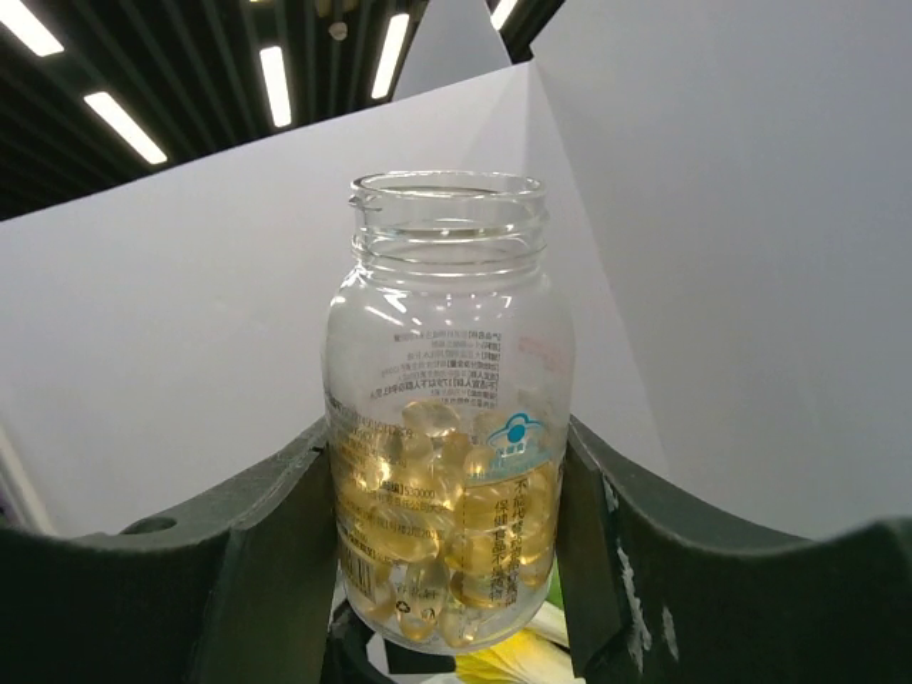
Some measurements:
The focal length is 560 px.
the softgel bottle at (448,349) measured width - 4.8 cm
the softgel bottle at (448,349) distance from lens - 9.7 cm
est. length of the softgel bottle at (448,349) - 9.5 cm
